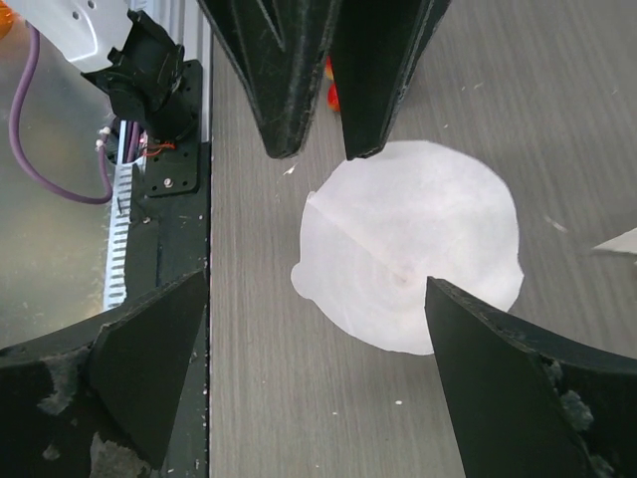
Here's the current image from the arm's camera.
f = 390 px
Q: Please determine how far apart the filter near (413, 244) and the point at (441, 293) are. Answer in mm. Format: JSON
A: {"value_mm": 66}
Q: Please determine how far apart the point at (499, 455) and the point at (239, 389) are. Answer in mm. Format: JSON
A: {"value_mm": 348}
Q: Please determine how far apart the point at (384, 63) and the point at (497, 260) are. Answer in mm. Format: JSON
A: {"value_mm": 102}
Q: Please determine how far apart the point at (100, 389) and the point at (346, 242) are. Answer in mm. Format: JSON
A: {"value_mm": 134}
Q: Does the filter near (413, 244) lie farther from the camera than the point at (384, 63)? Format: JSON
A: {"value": true}
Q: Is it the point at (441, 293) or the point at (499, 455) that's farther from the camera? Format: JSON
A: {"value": "point at (441, 293)"}
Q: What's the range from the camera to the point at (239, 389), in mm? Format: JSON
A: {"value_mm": 397}
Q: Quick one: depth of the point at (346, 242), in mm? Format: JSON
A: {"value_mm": 197}
